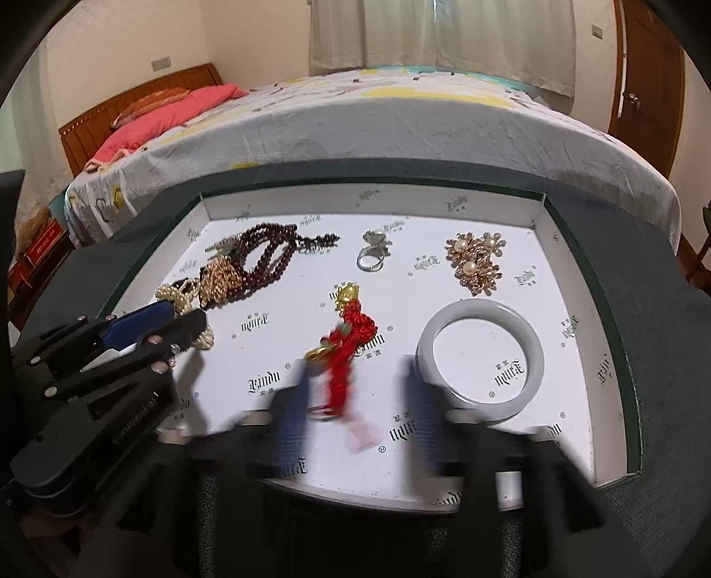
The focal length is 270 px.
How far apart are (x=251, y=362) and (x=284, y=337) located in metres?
0.024

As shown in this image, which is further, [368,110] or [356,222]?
[368,110]

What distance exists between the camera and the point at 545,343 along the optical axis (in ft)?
0.427

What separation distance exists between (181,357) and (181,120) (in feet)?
4.190

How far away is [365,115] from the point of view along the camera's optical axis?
32.9 centimetres

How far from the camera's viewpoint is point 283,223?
22.8cm

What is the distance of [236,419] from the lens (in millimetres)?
121

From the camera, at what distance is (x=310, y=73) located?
1.322 m

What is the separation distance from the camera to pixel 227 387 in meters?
0.132

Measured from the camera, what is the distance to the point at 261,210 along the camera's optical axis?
0.238 metres

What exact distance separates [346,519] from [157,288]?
0.745 ft

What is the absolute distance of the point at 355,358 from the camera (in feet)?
0.458

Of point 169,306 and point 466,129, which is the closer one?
point 169,306

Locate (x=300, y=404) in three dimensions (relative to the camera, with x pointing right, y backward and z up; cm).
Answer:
(-2.1, -9.3, -3.9)

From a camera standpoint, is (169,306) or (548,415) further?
(169,306)

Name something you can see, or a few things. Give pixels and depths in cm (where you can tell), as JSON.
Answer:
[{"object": "red tassel charm", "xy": [347, 347], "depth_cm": 13.9}, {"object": "white bangle", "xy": [480, 360]}]

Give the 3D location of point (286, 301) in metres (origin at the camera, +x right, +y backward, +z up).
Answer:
(-0.046, -0.169, -0.002)

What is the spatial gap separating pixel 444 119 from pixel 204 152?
0.445 m
